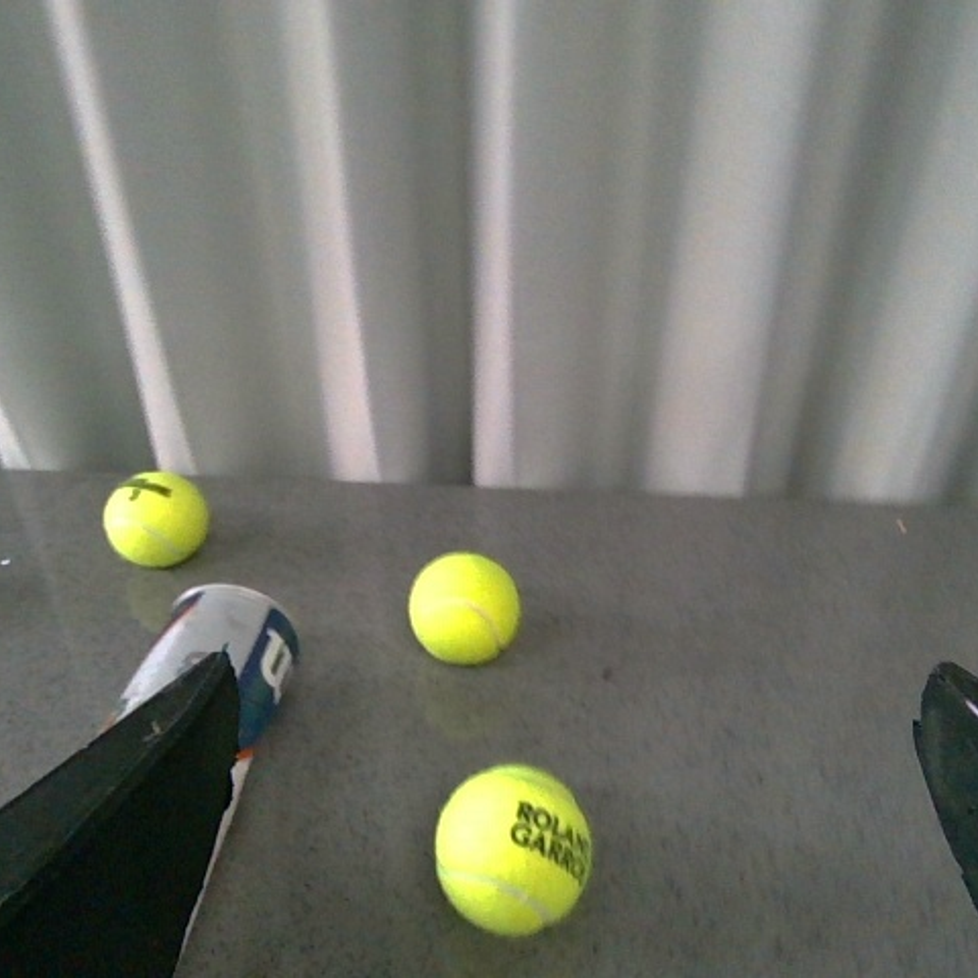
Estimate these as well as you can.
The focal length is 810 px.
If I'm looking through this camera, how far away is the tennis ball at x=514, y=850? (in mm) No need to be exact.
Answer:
324
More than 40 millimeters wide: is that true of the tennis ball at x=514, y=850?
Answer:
Yep.
